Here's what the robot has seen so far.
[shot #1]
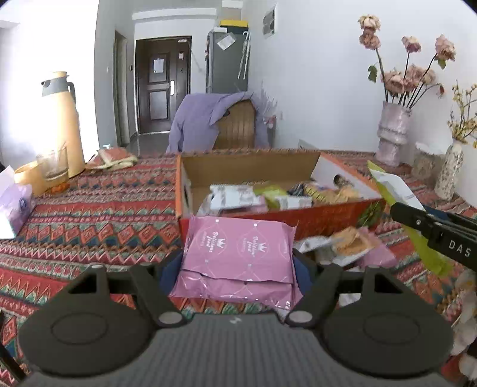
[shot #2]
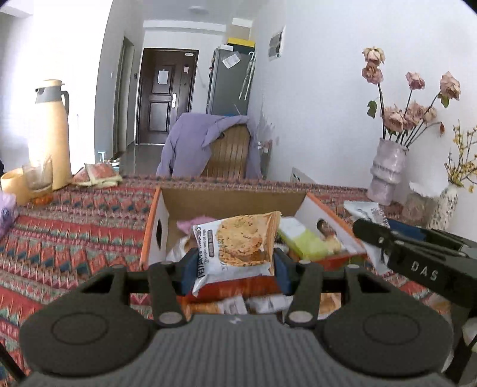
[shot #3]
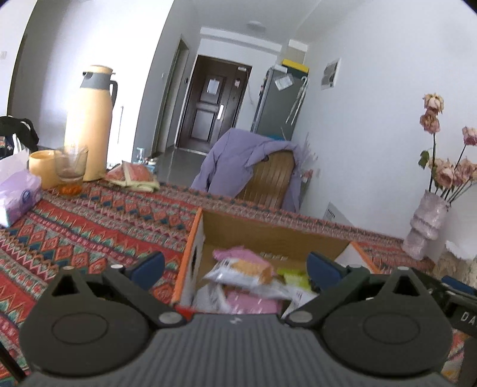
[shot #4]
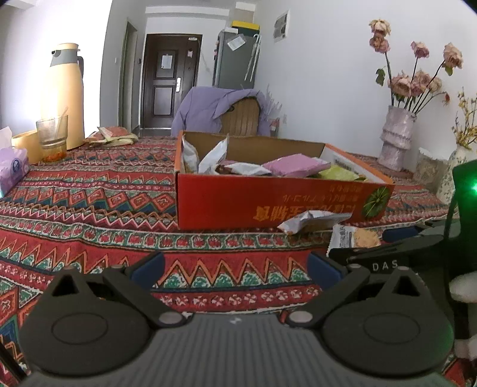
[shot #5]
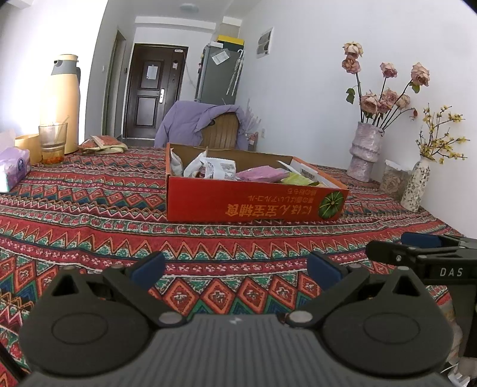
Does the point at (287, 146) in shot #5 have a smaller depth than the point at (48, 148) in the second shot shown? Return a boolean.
False
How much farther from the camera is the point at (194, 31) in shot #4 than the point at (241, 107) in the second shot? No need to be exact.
594 millimeters.
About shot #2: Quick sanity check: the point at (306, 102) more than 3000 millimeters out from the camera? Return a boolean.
False
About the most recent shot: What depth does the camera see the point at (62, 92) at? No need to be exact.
433 millimeters.
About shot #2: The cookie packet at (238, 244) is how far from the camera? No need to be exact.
150 millimeters.
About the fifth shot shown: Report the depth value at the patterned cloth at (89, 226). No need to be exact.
249 millimeters.
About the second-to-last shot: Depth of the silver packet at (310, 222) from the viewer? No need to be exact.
225 millimeters.
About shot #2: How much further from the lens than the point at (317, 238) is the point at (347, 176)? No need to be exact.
784 millimeters.
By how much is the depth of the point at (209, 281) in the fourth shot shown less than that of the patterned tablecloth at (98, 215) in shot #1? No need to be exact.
167 millimeters.
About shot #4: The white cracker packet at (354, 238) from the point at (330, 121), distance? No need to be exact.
1273 millimeters.
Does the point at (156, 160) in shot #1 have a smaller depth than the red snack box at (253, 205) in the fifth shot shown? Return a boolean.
False
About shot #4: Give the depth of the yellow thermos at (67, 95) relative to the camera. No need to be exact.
413 millimeters.
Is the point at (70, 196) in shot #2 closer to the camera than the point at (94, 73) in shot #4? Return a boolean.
True
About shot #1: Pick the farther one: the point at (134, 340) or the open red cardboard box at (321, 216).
The open red cardboard box at (321, 216).
